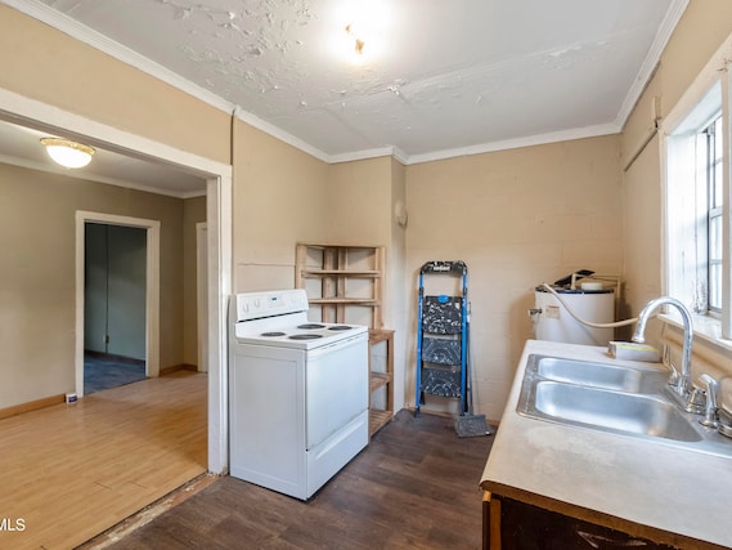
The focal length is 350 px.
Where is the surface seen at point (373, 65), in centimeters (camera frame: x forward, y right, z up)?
(185, 4, 112)

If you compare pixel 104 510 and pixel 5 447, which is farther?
pixel 5 447

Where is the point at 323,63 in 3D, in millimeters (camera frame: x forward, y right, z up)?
(1836, -223, 1116)

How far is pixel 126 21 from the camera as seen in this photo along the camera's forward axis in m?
1.53

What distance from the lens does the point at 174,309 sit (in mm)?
4624

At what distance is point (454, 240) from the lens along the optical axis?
124 inches

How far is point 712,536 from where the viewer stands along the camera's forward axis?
0.54m

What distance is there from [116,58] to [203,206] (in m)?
3.01

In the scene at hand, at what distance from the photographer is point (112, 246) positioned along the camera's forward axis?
5.08 m

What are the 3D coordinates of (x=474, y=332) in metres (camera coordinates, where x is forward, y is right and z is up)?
(3.09, 0.97, -0.52)

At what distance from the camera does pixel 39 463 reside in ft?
7.77

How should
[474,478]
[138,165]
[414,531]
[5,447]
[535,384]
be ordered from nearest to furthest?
1. [535,384]
2. [414,531]
3. [474,478]
4. [5,447]
5. [138,165]

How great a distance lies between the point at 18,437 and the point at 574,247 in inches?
183

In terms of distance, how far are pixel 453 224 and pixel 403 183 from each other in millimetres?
632

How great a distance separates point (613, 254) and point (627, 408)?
72.9 inches

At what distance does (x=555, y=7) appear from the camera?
144 centimetres

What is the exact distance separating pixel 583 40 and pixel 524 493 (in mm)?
1976

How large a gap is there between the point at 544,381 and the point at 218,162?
7.03 ft

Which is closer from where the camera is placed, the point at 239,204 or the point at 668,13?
the point at 668,13

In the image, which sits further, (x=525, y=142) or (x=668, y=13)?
(x=525, y=142)

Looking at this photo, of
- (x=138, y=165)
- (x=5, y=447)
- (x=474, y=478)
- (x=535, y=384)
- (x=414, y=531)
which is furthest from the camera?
(x=138, y=165)

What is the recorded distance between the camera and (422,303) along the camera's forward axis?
3.16 m

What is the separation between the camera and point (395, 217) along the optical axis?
314 centimetres
